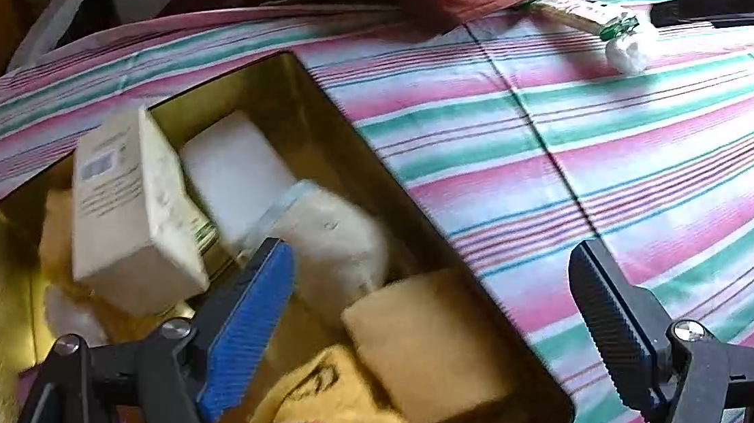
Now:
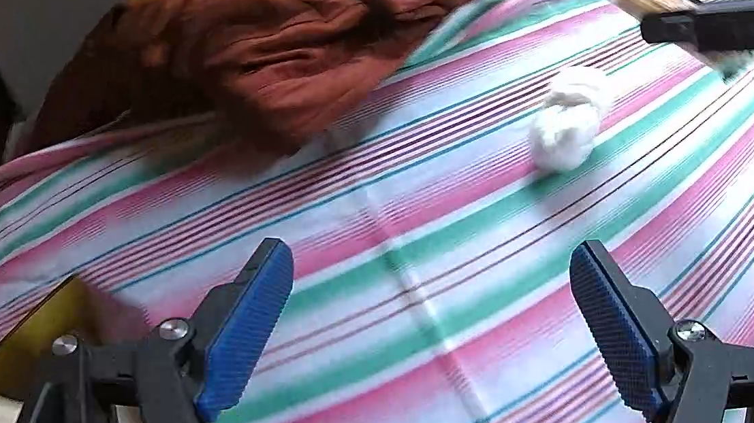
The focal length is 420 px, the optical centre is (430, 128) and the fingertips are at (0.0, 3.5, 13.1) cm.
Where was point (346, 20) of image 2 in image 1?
out of view
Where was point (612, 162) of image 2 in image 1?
[658, 84]
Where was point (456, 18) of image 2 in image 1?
out of view
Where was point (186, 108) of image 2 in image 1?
out of view
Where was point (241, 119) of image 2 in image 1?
[409, 7]
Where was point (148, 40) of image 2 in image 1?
out of view
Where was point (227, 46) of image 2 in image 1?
out of view
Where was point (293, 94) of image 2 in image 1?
out of view
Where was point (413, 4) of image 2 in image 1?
out of view
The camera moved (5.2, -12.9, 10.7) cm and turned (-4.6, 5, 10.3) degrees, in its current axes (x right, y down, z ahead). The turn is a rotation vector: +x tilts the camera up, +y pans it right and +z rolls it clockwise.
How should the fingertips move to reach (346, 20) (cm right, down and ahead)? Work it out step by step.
In image 1: out of view, so can't triangulate
Depth by eye ≈ 29.6 cm
Right of the camera ≈ -6.1 cm
Down from the camera ≈ -7.9 cm
From the fingertips = (right, down, depth) - fingertips = (-6.1, -7.9, 29.6) - (0.0, 3.5, 13.1) = (-6.1, -11.4, 16.5) cm
Between the fingers? no
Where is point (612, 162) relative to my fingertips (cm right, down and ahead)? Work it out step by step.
In image 1: (658, 84)
Lens distortion: too large to triangulate
Depth by eye ≈ 26.2 cm
Right of the camera ≈ 12.2 cm
Down from the camera ≈ 2.2 cm
From the fingertips = (right, down, depth) - fingertips = (12.2, 2.2, 26.2) - (0.0, 3.5, 13.1) = (12.2, -1.3, 13.1) cm
Between the fingers? no
